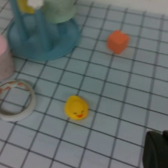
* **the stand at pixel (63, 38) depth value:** 0.562 meters
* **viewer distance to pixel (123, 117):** 0.448 meters
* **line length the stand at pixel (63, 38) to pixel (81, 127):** 0.246 meters
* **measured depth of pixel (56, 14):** 0.491 meters
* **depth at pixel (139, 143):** 0.418 meters
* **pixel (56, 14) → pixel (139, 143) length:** 0.324 meters
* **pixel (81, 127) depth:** 0.435 meters
